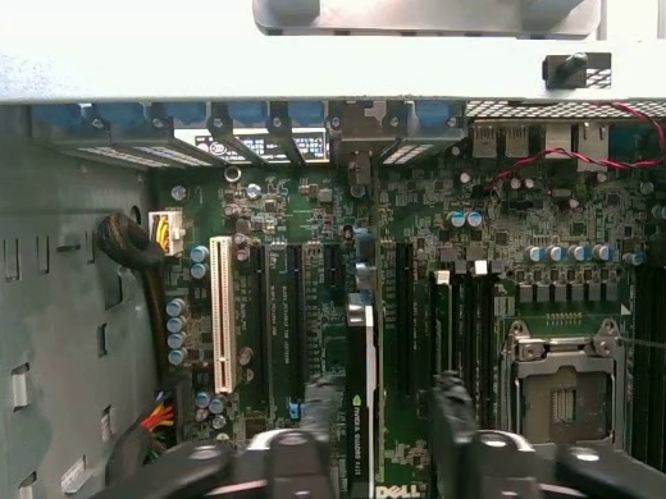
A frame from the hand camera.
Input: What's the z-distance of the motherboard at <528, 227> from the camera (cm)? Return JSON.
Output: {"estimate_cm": 28.7}
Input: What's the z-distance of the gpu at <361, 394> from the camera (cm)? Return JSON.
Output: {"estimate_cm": 22.2}
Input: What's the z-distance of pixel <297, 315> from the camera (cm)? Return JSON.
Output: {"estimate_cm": 29.1}
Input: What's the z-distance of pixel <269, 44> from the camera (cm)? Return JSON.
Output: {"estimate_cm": 13.5}
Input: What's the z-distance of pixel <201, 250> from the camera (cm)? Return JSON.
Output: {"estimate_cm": 28.2}
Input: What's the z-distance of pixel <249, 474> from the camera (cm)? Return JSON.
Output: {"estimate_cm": 9.5}
